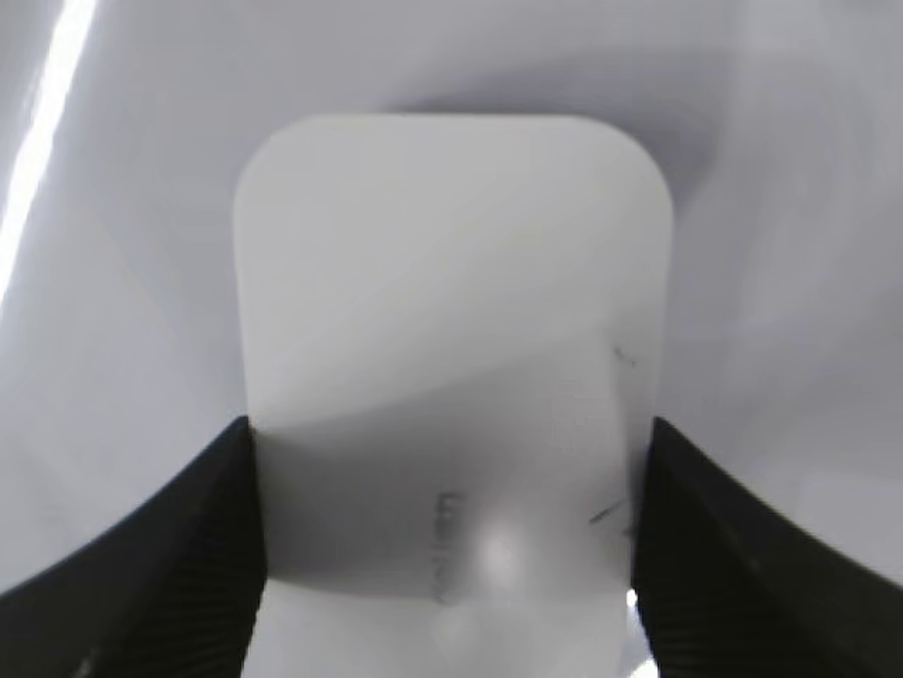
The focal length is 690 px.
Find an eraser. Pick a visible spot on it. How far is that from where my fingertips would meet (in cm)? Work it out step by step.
Where the fingertips would meet: at (448, 458), depth ≈ 12.1 cm
Eraser: at (452, 355), depth ≈ 10.0 cm
Ahead = object depth − fingertip depth = 10.0 − 12.1 = -2.1 cm
Right of the fingertips ≈ 0.1 cm
Down from the fingertips ≈ -1.9 cm
Straight-line distance = √(ahead² + right² + down²) = √((-2.1)² + 0.1² + (-1.9)²) = 2.8 cm
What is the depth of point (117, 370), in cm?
15.8
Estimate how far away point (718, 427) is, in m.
0.14
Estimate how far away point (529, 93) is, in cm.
12.4
